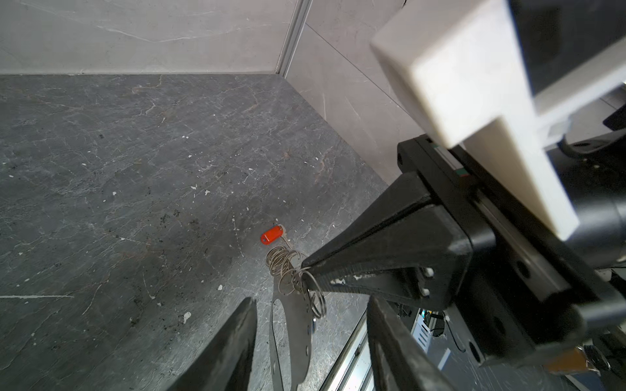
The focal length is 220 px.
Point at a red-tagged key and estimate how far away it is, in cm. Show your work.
Location: (272, 234)
Opposite edges: (261, 241), (282, 228)
Apparent size = sqrt((282 - 261)^2 + (241 - 228)^2) = 25 px
Actual size ≈ 4.6 cm
Depth = focal length * actual size / apparent size = 220 * 4.6 / 25 = 40.5 cm
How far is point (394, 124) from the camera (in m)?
0.709
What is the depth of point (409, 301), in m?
0.122
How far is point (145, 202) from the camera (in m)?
0.359
